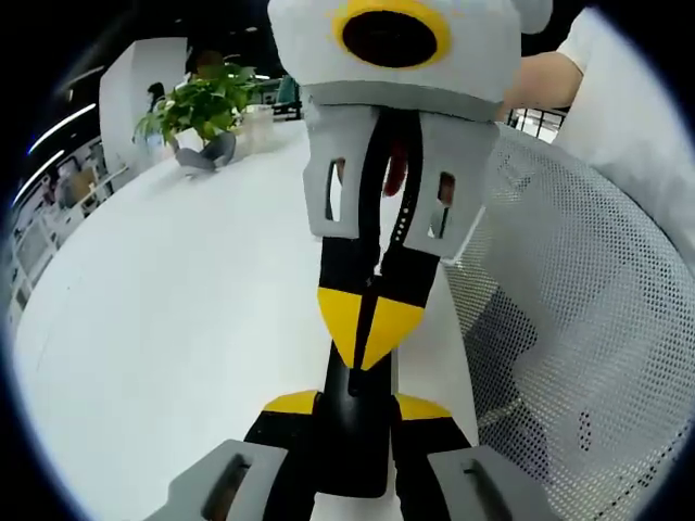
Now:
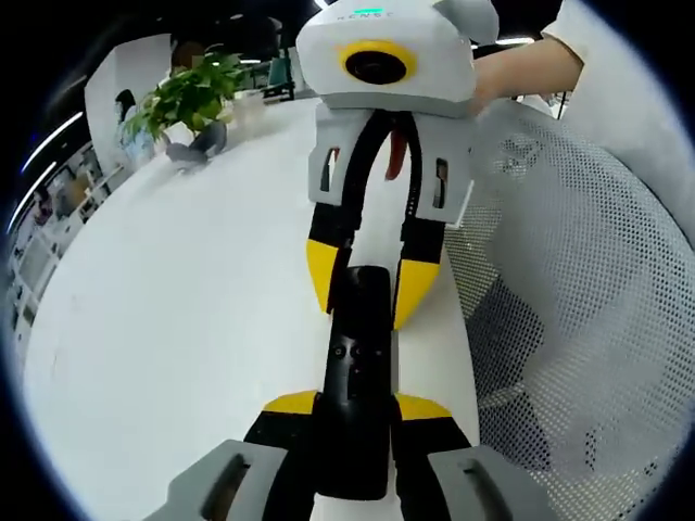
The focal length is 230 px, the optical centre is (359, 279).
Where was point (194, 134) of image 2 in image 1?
[204, 142]
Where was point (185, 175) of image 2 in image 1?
[192, 181]
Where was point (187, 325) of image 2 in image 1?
[187, 318]
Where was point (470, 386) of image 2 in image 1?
[467, 388]
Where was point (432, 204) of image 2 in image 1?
moved
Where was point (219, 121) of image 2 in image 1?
[230, 132]
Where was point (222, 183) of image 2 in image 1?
[228, 192]
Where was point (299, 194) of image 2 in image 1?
[304, 207]
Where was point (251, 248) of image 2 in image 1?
[256, 252]
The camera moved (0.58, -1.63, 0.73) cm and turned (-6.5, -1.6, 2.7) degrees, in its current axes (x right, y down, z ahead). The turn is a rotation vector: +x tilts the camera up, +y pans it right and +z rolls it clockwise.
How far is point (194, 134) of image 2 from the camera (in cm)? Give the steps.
Same point in image 1: (204, 142)
Lens distortion: too large to triangulate
Depth ≈ 39.3 cm
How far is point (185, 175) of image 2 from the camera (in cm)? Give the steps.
Same point in image 1: (192, 181)
Lens distortion: too large to triangulate
Depth ≈ 37.1 cm
